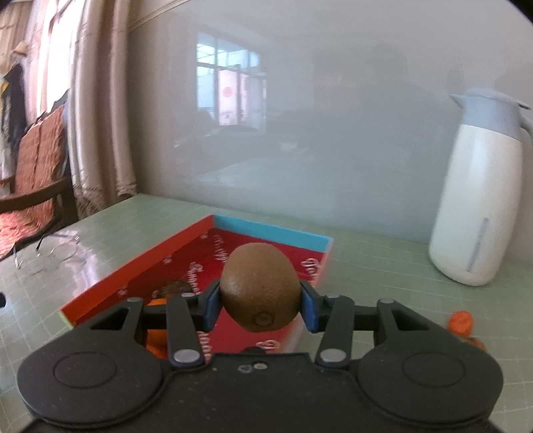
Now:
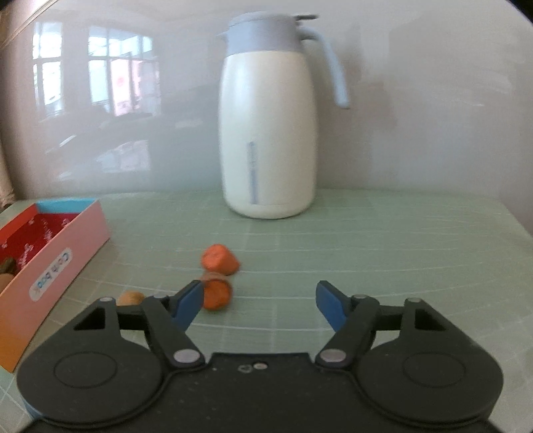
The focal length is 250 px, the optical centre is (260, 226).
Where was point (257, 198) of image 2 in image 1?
[471, 267]
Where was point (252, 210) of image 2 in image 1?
[460, 275]
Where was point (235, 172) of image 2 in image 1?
[459, 239]
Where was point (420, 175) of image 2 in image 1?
out of view
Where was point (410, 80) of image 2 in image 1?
out of view
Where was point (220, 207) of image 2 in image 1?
[424, 265]
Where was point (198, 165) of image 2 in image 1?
[392, 213]
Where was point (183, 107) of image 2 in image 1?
[390, 151]
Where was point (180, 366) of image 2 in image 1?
on the gripper
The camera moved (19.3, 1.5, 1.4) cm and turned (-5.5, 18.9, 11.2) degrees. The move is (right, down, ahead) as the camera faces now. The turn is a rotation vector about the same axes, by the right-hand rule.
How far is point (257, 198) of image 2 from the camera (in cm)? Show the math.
Match in image 1: (471, 267)
Lens distortion: too large to triangulate
Estimated depth ~ 30.3 cm
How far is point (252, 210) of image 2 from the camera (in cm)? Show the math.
Match in image 1: (460, 275)
Lens distortion: too large to triangulate
Estimated depth ~ 31.3 cm
